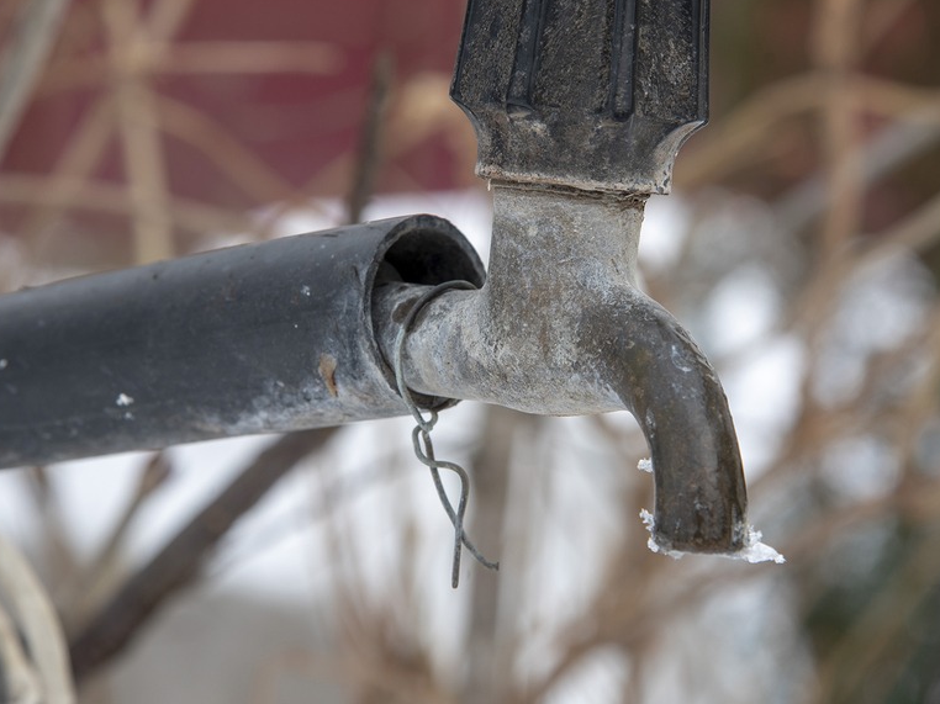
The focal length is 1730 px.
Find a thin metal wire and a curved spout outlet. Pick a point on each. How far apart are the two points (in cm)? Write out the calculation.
Thin metal wire: pixel (428, 442), depth ~ 28.6 cm
Curved spout outlet: pixel (582, 353), depth ~ 26.1 cm
Difference in the image plane ~ 2.9 cm
Depth difference = 28.6 - 26.1 = 2.5 cm
Total distance = sqrt(difference in the image plane**2 + depth difference**2) = sqrt(2.9**2 + 2.5**2) = 3.8 cm
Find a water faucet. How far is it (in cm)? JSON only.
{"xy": [585, 190], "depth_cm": 26.5}
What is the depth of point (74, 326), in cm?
30.6
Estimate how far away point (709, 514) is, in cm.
24.2
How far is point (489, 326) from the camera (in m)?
0.264
